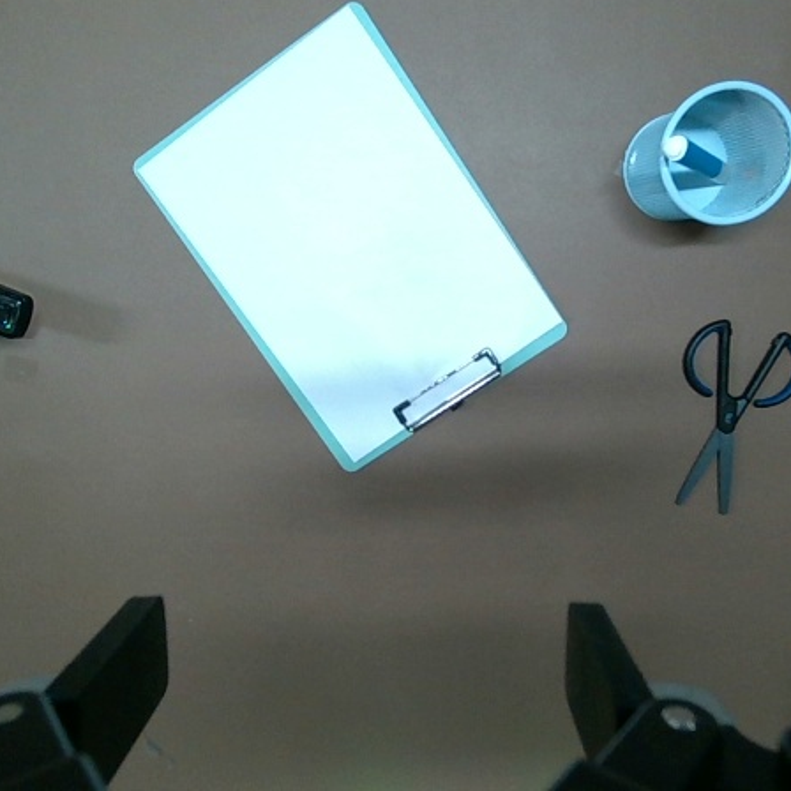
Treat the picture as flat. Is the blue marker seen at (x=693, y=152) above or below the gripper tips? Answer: above
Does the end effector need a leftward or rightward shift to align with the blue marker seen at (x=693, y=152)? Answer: right
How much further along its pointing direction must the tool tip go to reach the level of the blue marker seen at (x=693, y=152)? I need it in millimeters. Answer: 318
